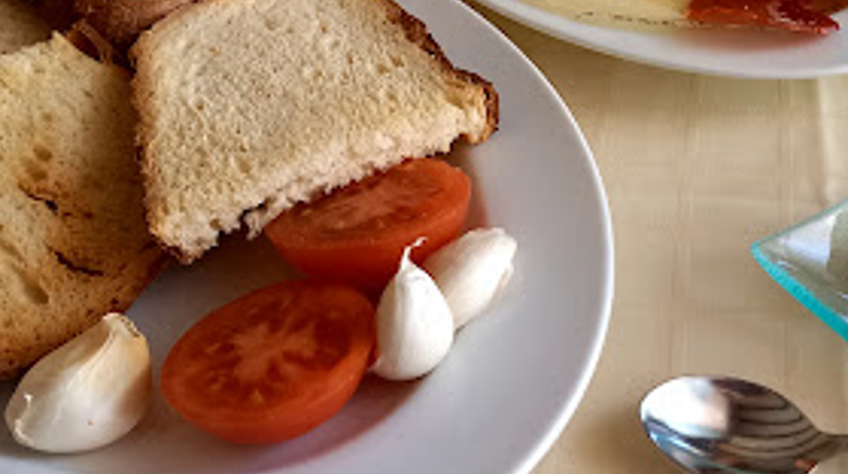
Quick one: depth of the metal spoon at (794, 445)?
1: 51.1 centimeters
2: 87.6 centimeters
1
how far the bread slice at (287, 104) from the metal spoon at (794, 445)
1: 28.8 centimeters
2: 13.2 centimeters
3: 19.5 centimeters
3
How far does the camera sit from the white plate at (688, 37)?
1: 95.0 centimeters
2: 64.7 centimeters
2
